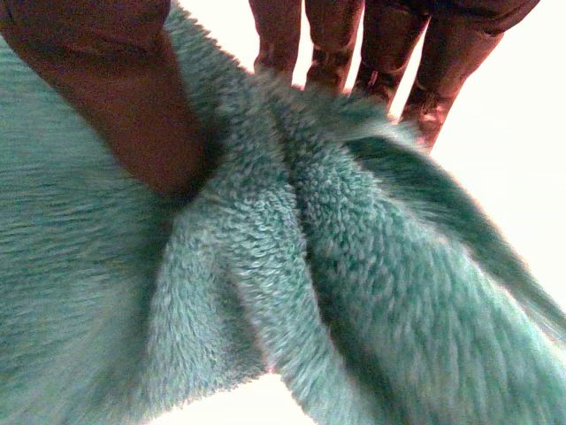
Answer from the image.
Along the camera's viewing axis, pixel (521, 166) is 18 inches out.
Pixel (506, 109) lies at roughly 18 inches from the camera.
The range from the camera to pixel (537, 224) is 18 inches.
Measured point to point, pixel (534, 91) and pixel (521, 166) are 4 inches apart.
